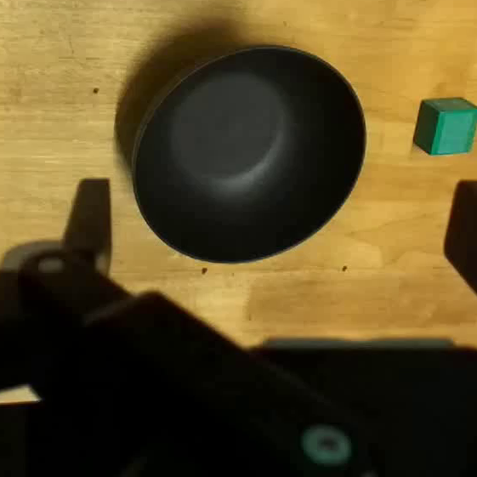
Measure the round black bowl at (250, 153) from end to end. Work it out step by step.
Actual span ≈ 16.7 cm
Edge pixels: (136, 200), (362, 109)
Span in pixels = √((362 - 136)² + (200 - 109)²) = 244 px
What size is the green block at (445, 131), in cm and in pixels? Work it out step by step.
Actual span ≈ 4.7 cm
Edge pixels: (441, 156), (452, 97)
Span in pixels = √((452 - 441)² + (156 - 97)²) = 60 px
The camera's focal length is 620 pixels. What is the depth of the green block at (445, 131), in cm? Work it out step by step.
Distance from the camera = focal length × actual span / span in pixels = 620 × 4.7 / 60 = 48.6 cm
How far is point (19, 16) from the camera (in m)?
0.416
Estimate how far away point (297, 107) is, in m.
0.465
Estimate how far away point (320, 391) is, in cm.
7.9
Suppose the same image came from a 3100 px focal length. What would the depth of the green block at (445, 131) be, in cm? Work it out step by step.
Distance from the camera = focal length × actual span / span in pixels = 3100 × 4.7 / 60 = 242.8 cm
